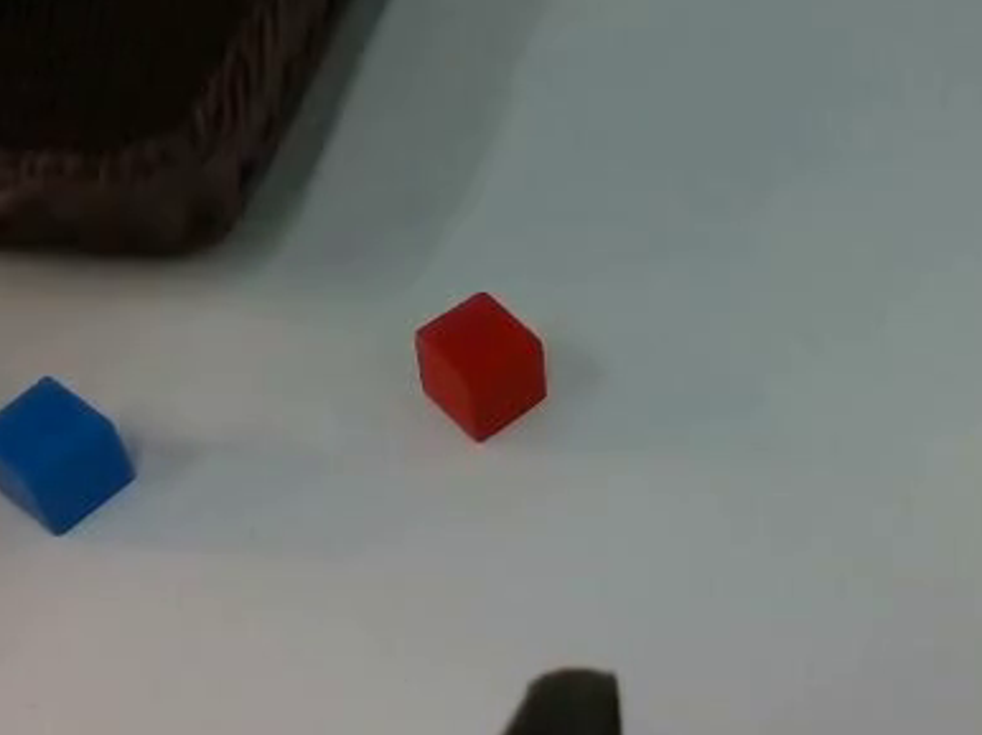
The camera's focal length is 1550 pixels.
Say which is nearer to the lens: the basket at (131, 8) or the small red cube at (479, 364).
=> The small red cube
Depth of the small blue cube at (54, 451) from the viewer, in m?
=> About 0.458 m
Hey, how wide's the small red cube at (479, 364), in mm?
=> About 43 mm
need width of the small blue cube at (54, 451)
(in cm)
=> About 3.7 cm
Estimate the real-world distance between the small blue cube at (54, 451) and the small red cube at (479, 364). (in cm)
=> About 12.5 cm
